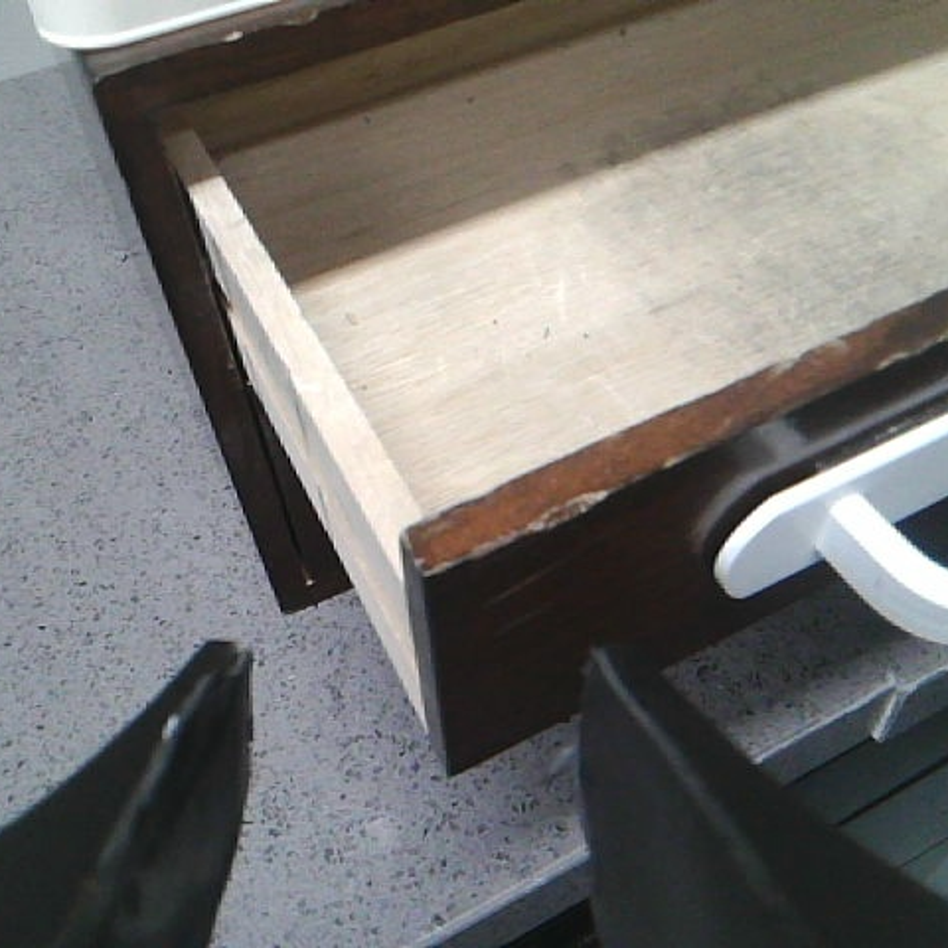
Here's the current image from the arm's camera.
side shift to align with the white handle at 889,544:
Right: 0.082 metres
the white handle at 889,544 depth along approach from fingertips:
0.051 metres
